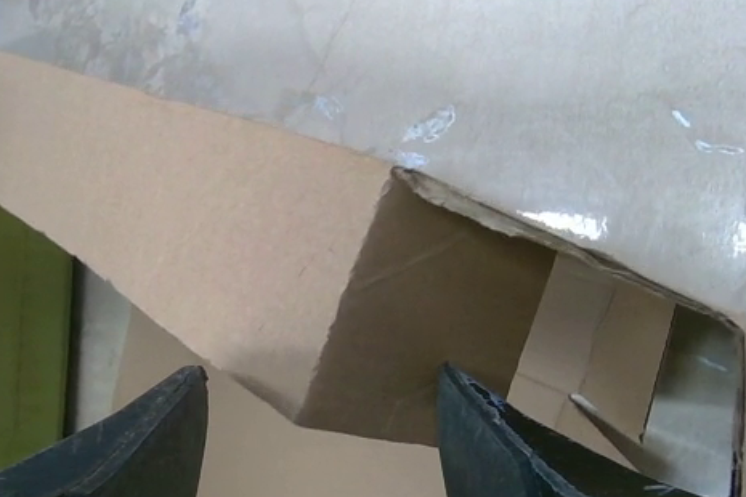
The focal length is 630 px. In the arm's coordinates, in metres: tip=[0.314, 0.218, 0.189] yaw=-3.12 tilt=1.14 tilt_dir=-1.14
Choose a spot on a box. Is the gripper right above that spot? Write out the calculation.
Box: pixel (299, 262)
Spot straight below the gripper: (318, 379)
Error right in the picture: about 0.006 m (measured parallel to the ground, though from here the point appears left of the landing spot)
Error up in the picture: about 0.026 m
Picture right, in the arm's axes = (cos(yaw), sin(yaw)) = (cos(-3.12), sin(-3.12)) = (-1.000, -0.022)
Picture up, in the arm's axes = (-sin(yaw), cos(yaw)) = (0.022, -1.000)
Move = error right * picture right + error up * picture up = 0.006 * (-1.000, -0.022) + 0.026 * (0.022, -1.000) = (-0.005, -0.026) m
Goal = tip + move = (0.314, 0.218) + (-0.005, -0.026) = (0.309, 0.192) m
Length of the move = sqrt((-0.005)^2 + (-0.026)^2) = 0.026 m
Lined up (within 0.02 m)? 0.026 >= 0.02, so no
